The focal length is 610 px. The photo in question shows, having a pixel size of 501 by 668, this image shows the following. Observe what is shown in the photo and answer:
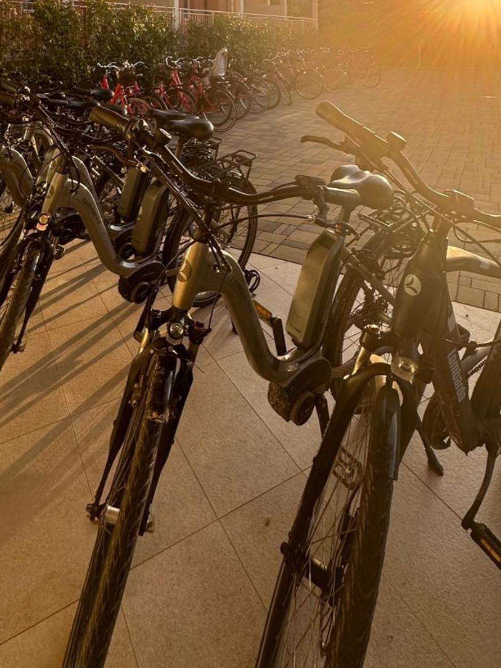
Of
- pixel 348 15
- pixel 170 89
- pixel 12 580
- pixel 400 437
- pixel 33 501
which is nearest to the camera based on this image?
pixel 400 437

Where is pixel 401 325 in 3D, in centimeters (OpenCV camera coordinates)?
(32, -2, 133)

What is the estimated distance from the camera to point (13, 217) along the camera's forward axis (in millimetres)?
4156

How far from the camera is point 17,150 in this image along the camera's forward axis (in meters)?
3.05

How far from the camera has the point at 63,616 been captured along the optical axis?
61.2 inches

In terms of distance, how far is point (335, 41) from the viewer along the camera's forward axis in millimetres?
20865

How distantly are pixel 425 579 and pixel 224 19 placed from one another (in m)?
14.6

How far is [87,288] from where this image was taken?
3793 mm

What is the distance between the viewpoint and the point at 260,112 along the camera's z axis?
40.0 ft

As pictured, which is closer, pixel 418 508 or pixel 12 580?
pixel 12 580

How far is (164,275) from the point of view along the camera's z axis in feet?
7.83

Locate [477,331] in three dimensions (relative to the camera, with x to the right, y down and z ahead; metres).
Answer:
(1.21, -0.02, 3.31)

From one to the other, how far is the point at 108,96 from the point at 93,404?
1.57m

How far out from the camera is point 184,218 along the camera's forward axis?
2.84 meters

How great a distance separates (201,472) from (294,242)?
2968 mm

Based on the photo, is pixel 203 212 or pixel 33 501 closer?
pixel 203 212

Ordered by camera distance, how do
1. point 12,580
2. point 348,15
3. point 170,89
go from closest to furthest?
point 12,580
point 170,89
point 348,15

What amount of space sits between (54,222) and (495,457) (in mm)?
1733

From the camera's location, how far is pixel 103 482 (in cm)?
148

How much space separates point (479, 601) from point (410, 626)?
0.23 m

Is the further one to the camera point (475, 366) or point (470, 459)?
point (470, 459)

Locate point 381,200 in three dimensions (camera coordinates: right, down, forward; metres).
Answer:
(0.26, -0.27, 1.24)

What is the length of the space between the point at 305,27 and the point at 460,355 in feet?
72.5
